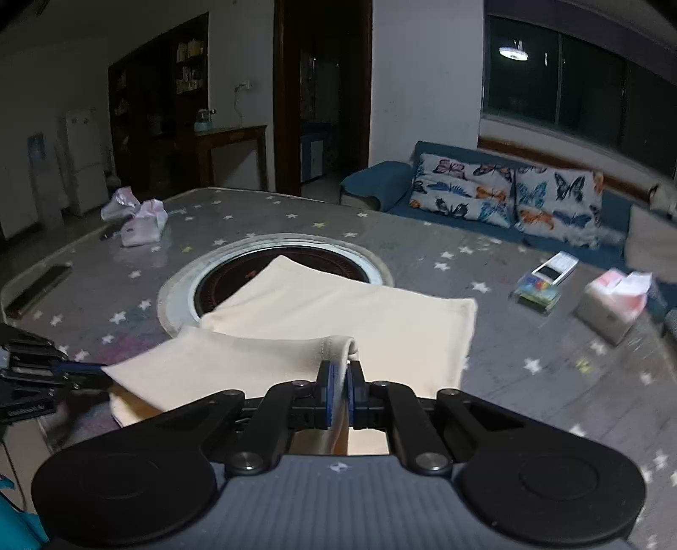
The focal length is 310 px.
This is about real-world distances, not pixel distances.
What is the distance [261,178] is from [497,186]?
6.531ft

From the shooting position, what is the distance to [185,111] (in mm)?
2778

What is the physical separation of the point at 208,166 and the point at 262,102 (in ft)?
2.62

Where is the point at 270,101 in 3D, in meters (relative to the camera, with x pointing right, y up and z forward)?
(-0.577, 1.633, 2.293)

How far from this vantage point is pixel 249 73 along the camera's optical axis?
2.21 m

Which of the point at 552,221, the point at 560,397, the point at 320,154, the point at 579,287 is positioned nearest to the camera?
the point at 560,397

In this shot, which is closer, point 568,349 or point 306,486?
point 306,486

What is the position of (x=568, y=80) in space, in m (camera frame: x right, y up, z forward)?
(1.954, 1.805, 1.657)

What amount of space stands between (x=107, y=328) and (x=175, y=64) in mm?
3782

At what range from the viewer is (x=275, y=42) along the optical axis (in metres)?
1.97

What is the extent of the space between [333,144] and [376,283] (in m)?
3.80

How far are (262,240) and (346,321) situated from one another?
0.27m

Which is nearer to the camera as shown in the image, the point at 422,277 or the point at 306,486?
the point at 306,486

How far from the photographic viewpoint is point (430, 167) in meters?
1.81

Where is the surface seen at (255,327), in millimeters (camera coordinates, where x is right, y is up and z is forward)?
(-90, -38, 336)

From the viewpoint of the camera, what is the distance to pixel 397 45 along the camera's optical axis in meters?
1.66

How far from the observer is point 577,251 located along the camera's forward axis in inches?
54.99

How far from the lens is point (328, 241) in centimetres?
53.7

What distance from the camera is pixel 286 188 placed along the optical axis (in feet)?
9.11

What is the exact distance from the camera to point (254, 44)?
6.677ft

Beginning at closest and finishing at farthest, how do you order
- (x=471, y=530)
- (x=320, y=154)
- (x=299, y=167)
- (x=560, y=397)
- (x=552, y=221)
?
(x=471, y=530) < (x=560, y=397) < (x=552, y=221) < (x=299, y=167) < (x=320, y=154)

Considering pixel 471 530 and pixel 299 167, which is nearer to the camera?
pixel 471 530

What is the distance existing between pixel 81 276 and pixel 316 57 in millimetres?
4189
